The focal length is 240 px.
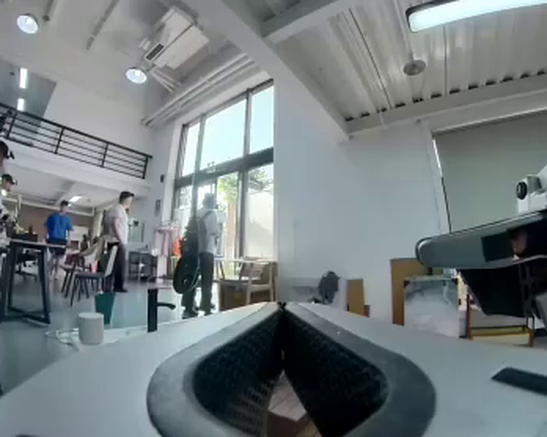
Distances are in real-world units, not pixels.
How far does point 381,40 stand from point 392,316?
3.075 metres

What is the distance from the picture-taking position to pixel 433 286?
1.882 m

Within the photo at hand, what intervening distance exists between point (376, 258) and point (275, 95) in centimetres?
284.4

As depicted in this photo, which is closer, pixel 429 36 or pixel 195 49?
pixel 429 36

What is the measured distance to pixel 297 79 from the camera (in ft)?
6.972

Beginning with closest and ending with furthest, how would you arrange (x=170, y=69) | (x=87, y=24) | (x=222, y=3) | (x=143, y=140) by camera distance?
(x=222, y=3)
(x=87, y=24)
(x=170, y=69)
(x=143, y=140)

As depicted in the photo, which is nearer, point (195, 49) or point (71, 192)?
point (195, 49)

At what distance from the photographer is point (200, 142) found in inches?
159.93

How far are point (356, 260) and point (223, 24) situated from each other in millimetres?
2893

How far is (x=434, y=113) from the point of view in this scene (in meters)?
2.507

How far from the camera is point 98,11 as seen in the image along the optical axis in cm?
191.6

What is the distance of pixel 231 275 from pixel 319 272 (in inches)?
47.26

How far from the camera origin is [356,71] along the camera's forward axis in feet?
7.720

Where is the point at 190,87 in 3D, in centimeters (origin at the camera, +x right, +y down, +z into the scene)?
(-124.7, -192.4, 310.1)

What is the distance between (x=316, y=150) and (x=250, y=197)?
1244mm

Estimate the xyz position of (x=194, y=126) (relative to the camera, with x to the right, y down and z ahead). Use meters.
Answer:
(-1.551, -1.754, 4.251)

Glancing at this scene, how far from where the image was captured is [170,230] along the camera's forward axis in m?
3.840

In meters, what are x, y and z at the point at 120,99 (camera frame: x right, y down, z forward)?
(-2.899, -2.146, 3.671)

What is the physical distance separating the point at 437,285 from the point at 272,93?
3.431 meters

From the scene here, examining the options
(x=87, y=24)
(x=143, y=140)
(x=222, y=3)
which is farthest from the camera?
(x=143, y=140)

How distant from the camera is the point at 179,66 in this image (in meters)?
3.101

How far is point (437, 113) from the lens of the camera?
2.487 metres
